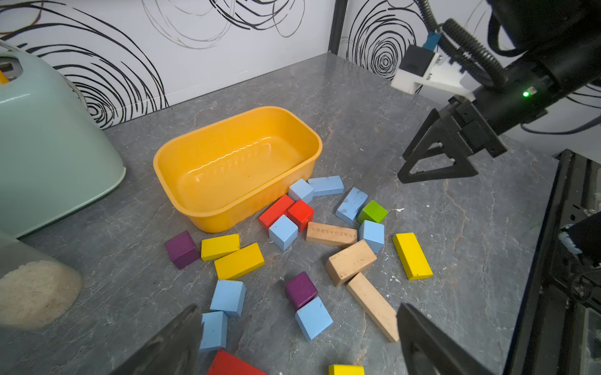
[INFO] the yellow bin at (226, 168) forward separation from the fingertips along the gripper's pointing direction: 29.9 cm
[INFO] the red block at (278, 208) distance from fingertips: 23.8 cm
[INFO] gap fingertips the blue block at (230, 291): 17.5 cm
[INFO] the yellow bin offset from gripper (L/R): 13.3 cm left
[INFO] fingertip approach distance the green block at (372, 212): 20.5 cm
[INFO] the green block at (372, 212) lateral side relative to the gripper: right
